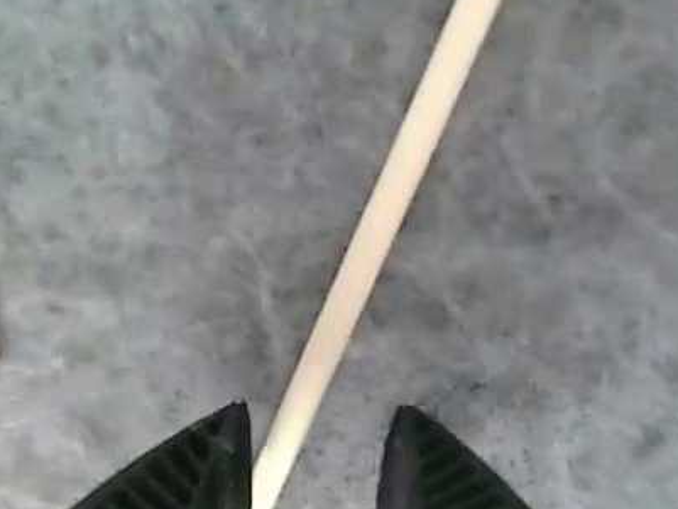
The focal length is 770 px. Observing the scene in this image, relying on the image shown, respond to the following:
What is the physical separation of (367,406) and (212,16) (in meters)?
0.066

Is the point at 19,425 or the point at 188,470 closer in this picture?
the point at 188,470

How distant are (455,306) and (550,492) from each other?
0.114 ft

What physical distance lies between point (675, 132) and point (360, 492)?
0.074 metres

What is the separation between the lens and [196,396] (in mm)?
130

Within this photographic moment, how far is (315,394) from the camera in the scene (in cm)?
12.6

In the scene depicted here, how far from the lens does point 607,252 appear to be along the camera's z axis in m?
0.116

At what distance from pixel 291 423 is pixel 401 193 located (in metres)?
0.042

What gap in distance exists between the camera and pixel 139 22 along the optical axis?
0.392 ft

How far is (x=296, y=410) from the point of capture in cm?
12.7

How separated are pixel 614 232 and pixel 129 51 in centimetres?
7.8

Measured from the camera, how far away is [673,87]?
11.1 centimetres

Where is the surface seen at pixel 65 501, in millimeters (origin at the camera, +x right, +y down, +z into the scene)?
(-51, 46, 138)

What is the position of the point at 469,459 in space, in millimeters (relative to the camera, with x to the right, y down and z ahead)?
(18, 29, 109)

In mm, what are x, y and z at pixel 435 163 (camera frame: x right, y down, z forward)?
(14, -14, 117)

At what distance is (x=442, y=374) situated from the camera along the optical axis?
12.4 centimetres

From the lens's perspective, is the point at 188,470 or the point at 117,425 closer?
the point at 188,470

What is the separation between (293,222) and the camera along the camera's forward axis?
0.122 m

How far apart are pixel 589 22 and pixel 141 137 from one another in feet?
0.224

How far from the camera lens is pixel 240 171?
0.398 feet
